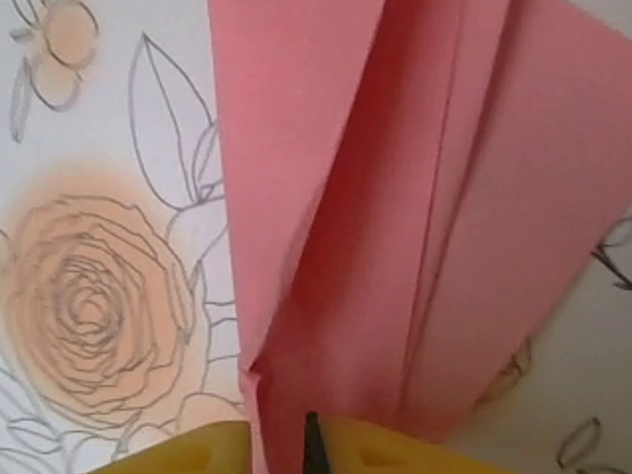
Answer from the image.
How far away from the viewer does the spot at pixel (172, 228) sit?
11.5 centimetres
the depth at the spot at pixel (463, 330)?
10.0 centimetres
Which one is less deep in the scene, the spot at pixel (119, 174) or the spot at pixel (439, 10)?
the spot at pixel (439, 10)
How far from the camera would you say the spot at pixel (293, 208) is?
10.6 centimetres
What's the as-the-crow-flies distance from the spot at pixel (463, 330) to the spot at pixel (202, 10)?
5.6 centimetres
What's the z-distance of the spot at pixel (461, 390) from the camera?
10.2 centimetres
